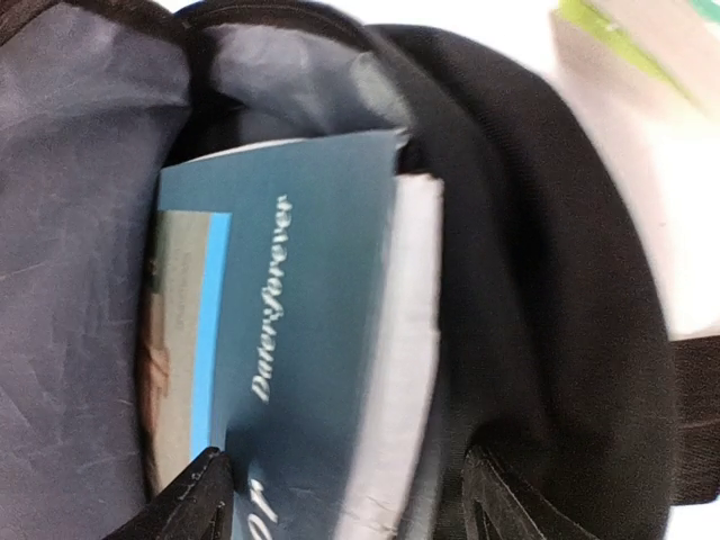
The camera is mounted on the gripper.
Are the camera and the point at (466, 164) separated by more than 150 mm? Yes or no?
No
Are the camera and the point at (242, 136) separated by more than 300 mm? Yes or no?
No
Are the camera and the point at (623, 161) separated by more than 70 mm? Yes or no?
Yes
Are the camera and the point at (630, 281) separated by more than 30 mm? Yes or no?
Yes
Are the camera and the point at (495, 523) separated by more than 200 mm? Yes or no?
No
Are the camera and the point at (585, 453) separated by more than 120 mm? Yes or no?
No
